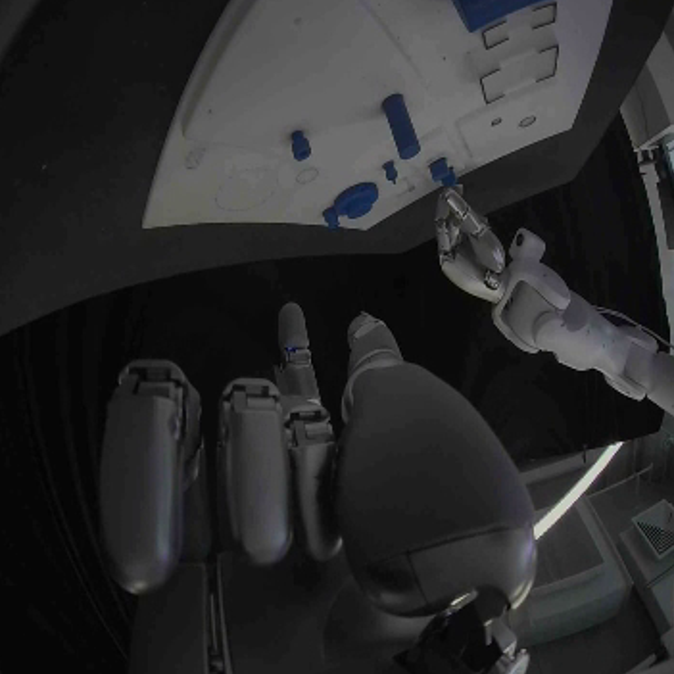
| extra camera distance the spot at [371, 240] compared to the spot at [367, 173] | 312 mm |
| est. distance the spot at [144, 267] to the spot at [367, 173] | 288 mm |
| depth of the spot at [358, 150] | 213 mm |
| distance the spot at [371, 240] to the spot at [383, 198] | 229 mm |
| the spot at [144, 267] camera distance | 269 mm |
